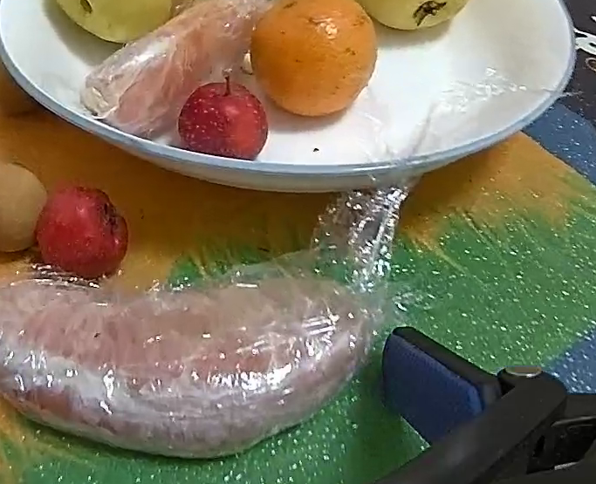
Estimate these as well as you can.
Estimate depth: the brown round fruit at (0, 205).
About 16.6 centimeters.
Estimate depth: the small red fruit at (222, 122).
About 18.2 centimeters.
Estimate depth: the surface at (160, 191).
About 19.8 centimeters.
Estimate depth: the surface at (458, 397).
About 10.8 centimeters.
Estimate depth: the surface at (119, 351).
About 13.8 centimeters.
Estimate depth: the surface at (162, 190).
About 19.8 centimeters.
